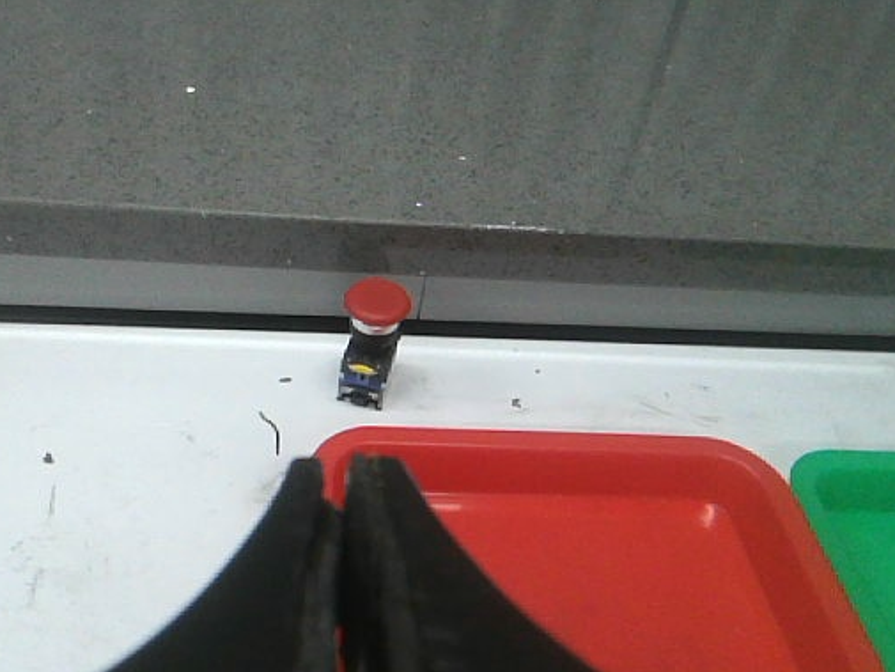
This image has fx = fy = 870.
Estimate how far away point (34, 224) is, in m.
0.521
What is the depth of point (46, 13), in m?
0.713
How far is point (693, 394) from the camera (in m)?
0.571
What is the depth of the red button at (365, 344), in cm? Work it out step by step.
Actual size ≈ 8.0 cm
Edge pixels: (349, 400), (385, 279)
Size in pixels = √((385 − 349)² + (400 − 279)²) = 126 px
Distance = focal length × actual size / size in pixels = 870 × 8.0 / 126 = 55.2 cm
